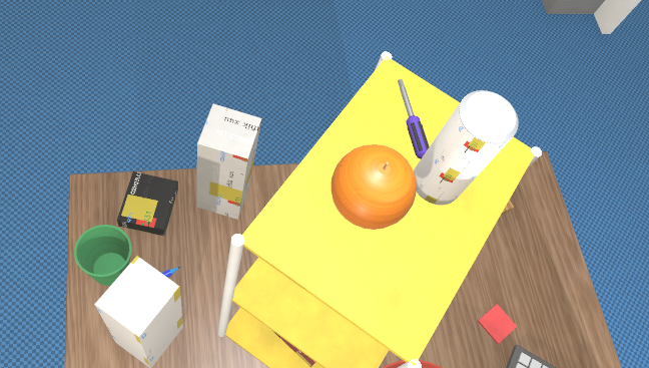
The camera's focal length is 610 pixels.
<question>What's the depth to the tile at pixel (497, 324), in inches? Number only.</question>
<answer>39.4</answer>
<question>What's the distance from my viewpoint to the can at pixel (465, 146), in inches? Number only.</question>
<answer>20.9</answer>
<question>From this vantage point, how far off is the box at pixel (148, 204), in inches? Number only.</question>
<answer>37.5</answer>
<question>Tell me how far into the scene the surface at (373, 132) sits, measured from the camera. (in inches) Number only.</question>
<answer>25.7</answer>
<question>Can you see whether the surface at (623, 345) or the surface at (365, 156) is farther from the camera?</question>
<answer>surface at (623, 345)</answer>
<question>Let me know the depth of the surface at (413, 47). (in inches) Number only.</question>
<answer>90.9</answer>
